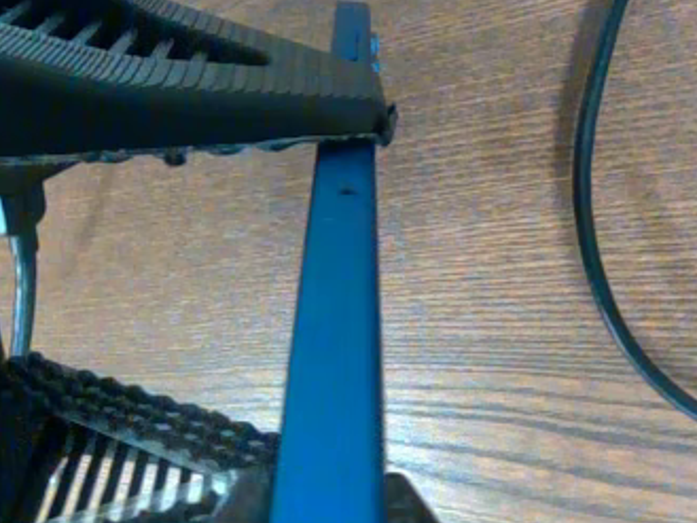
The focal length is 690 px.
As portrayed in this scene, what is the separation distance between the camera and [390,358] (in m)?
0.226

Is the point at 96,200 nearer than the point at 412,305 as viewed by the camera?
No

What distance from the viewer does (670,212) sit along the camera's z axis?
6.88 inches

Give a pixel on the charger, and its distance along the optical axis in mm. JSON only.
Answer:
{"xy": [598, 276], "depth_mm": 182}

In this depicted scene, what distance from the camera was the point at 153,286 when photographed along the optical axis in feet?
0.953

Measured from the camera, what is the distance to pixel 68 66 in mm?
70

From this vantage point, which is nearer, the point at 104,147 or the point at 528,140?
the point at 104,147

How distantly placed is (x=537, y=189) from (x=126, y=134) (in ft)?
0.467

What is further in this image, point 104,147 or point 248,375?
point 248,375

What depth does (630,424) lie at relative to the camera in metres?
0.185

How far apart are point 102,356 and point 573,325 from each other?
0.216 metres

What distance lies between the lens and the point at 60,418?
5.70 inches

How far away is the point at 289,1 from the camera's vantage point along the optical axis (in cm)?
23.7

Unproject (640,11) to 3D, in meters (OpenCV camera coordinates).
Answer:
(0.074, -0.063, 0.175)

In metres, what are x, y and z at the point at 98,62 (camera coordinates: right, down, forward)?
(-0.027, -0.022, 0.074)

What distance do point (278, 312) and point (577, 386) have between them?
108 millimetres

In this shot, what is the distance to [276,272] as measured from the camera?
0.251 m

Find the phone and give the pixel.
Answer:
(333, 299)

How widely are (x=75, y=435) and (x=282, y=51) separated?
0.320ft
